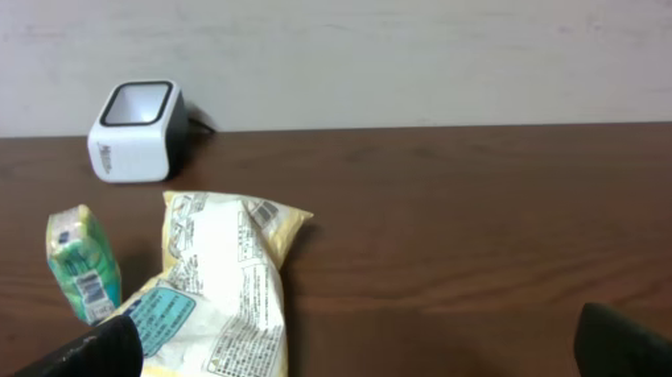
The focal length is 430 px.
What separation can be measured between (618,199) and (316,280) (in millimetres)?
319

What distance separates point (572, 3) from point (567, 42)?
4.8cm

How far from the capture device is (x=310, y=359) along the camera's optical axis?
282mm

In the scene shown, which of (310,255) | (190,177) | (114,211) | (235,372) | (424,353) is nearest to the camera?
(235,372)

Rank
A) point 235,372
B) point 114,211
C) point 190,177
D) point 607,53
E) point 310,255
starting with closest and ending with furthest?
point 235,372 < point 310,255 < point 114,211 < point 190,177 < point 607,53

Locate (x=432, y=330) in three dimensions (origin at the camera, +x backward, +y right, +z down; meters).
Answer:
(-0.296, 0.068, 0.099)

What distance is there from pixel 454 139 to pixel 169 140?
1.163 ft

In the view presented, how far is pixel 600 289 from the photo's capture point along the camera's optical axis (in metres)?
0.32

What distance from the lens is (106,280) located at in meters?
0.30

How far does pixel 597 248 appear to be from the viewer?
0.36 m

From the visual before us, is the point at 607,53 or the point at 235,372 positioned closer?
the point at 235,372

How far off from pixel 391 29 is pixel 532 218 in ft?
0.97

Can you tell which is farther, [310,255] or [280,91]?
[280,91]

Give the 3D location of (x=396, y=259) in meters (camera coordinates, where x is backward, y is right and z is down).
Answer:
(-0.364, 0.052, 0.060)

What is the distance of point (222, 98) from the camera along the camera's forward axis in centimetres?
59.8

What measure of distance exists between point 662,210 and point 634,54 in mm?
257

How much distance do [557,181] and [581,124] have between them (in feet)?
0.61

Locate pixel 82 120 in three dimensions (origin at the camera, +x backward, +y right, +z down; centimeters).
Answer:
(-62.3, -36.4, -9.7)

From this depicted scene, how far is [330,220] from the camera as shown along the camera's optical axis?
16.48 inches

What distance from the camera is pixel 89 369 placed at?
79 mm

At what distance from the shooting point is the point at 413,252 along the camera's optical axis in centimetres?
37.0

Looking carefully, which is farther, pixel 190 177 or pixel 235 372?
pixel 190 177

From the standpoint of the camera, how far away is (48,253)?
285 millimetres
